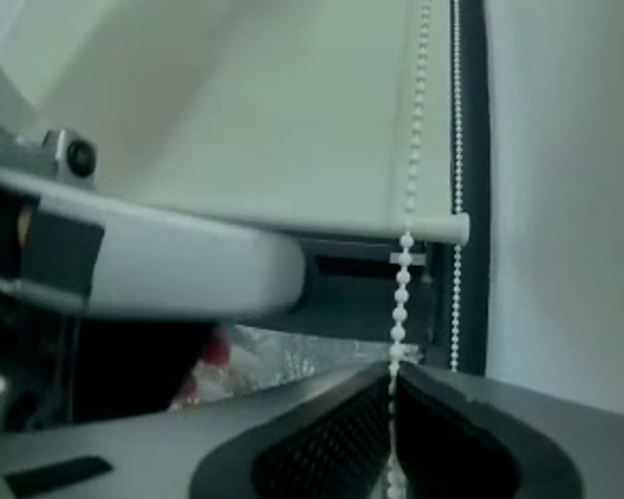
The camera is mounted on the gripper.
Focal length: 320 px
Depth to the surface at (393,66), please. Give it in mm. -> 228 mm.
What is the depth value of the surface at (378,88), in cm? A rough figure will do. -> Close to 23 cm.
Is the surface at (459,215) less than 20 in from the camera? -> Yes.
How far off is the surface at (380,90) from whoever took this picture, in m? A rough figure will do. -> Estimated at 0.23 m.
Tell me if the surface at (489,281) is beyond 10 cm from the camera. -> Yes.
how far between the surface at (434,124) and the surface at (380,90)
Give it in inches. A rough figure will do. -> Straight line: 2 in.
